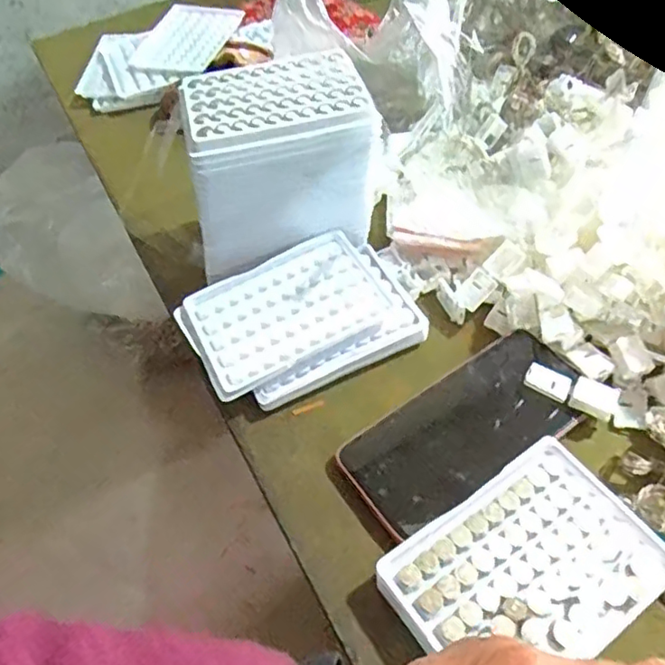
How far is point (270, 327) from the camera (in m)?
0.43
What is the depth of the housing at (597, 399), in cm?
38.4
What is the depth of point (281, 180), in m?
0.41
